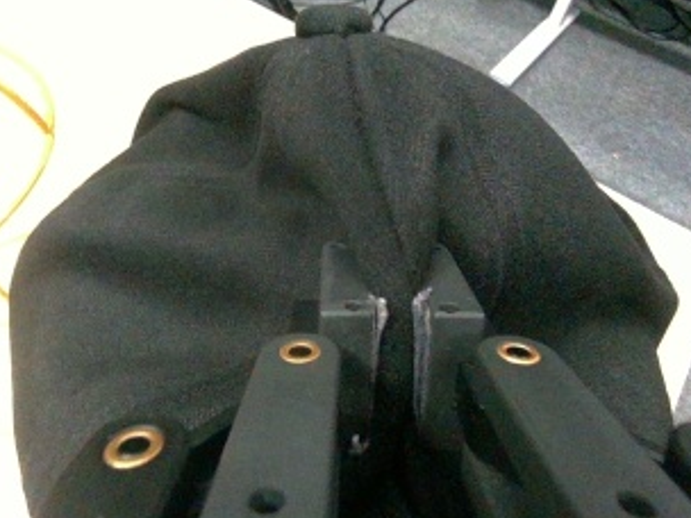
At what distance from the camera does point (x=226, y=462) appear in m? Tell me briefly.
Depth: 0.05m.
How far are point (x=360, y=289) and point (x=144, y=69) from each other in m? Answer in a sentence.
I get 0.50m.
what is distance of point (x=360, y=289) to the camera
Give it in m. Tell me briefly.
Maybe 0.09m.
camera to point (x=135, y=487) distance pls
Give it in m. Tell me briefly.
Somewhere near 0.05m.
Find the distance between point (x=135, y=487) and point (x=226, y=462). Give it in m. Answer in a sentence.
That's roughly 0.01m.
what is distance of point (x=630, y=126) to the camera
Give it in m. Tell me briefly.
About 1.36m.
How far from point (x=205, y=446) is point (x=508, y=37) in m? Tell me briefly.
About 1.75m apart.
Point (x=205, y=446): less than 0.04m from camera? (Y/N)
N
